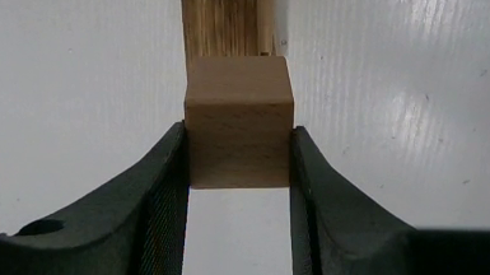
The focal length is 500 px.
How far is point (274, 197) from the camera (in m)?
0.317
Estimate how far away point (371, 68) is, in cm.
27.9
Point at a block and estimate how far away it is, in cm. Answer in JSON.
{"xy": [239, 102], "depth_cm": 13.3}
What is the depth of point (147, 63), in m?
0.286
